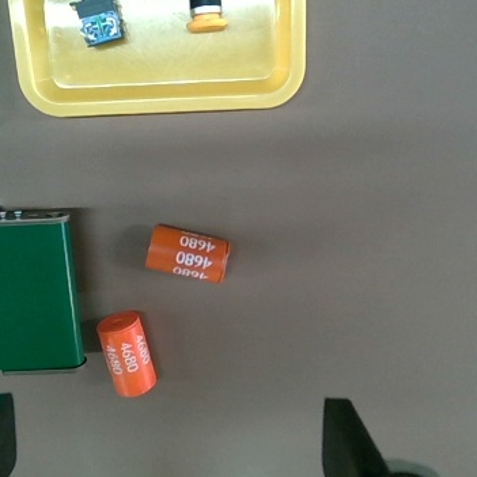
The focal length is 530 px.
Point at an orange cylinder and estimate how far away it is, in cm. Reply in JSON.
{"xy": [125, 349], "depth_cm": 53.9}
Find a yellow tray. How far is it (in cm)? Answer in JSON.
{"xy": [165, 68], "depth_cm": 50.8}
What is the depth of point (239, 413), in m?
0.62
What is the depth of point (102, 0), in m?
0.46
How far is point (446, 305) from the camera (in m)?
0.58
